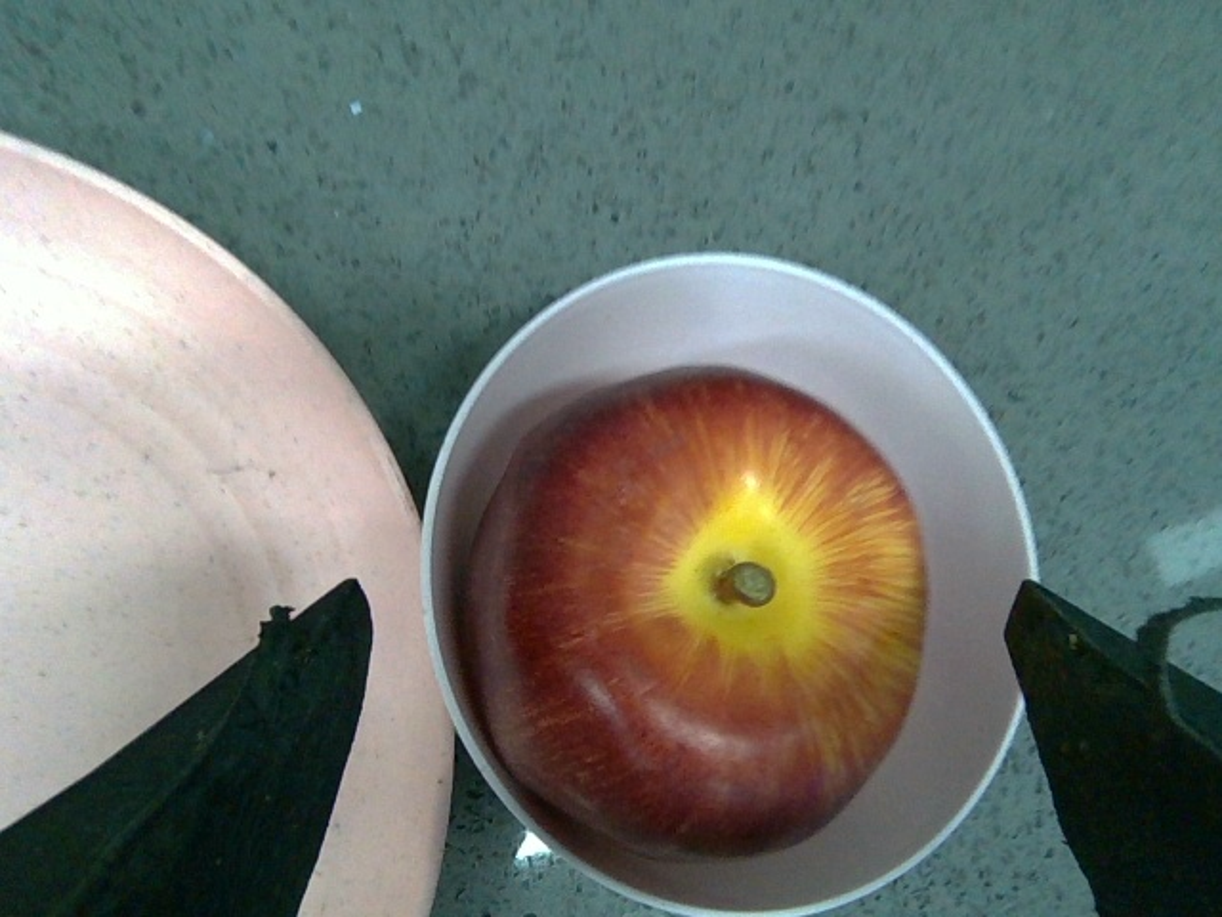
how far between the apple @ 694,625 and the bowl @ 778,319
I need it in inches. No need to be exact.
3 inches

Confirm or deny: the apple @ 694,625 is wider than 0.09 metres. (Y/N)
N

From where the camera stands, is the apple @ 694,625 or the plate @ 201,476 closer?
The apple

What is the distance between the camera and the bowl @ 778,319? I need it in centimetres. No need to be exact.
15 centimetres

